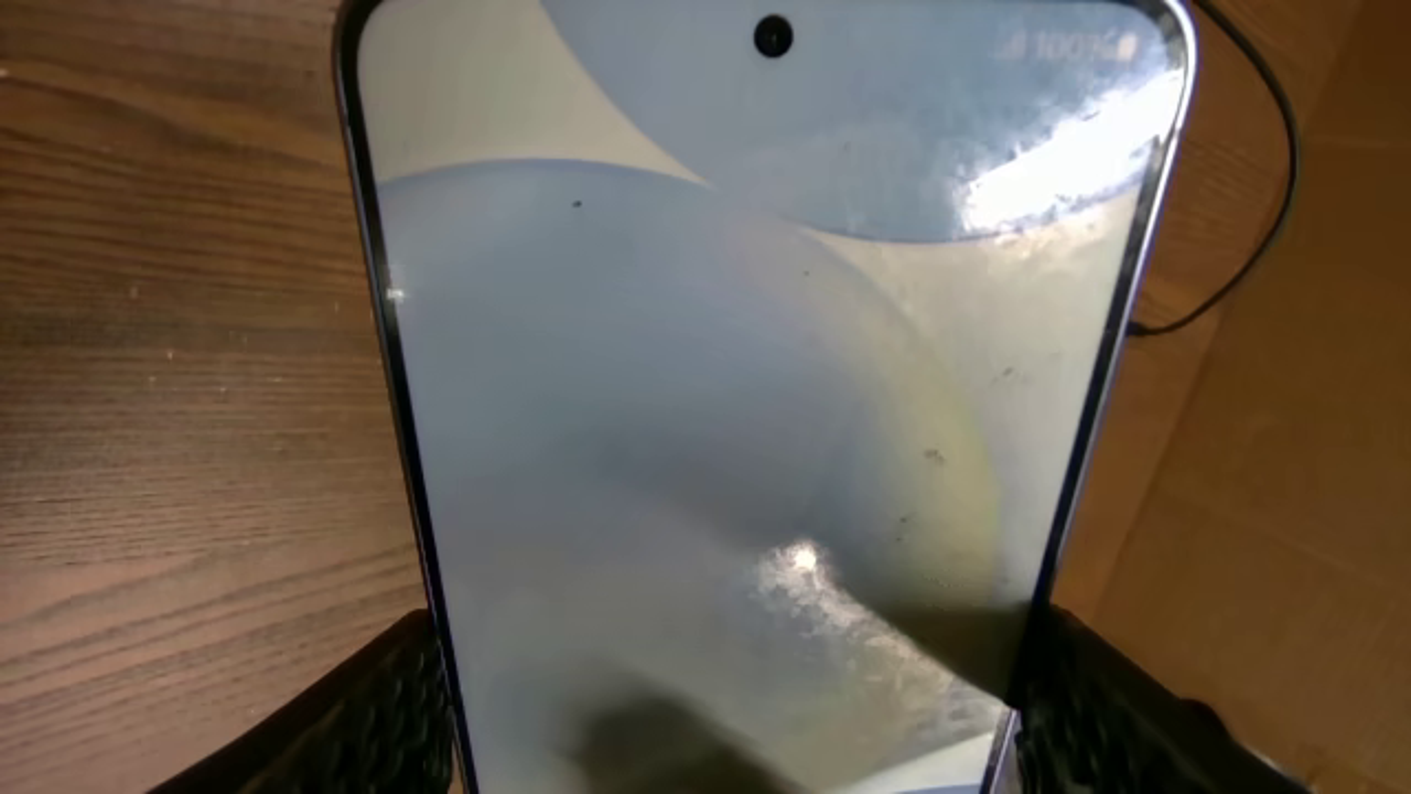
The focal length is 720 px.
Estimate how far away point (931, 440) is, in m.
0.080
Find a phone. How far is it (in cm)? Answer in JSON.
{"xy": [757, 223], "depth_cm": 7.1}
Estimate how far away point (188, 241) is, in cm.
23.2
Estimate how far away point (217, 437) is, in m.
0.258
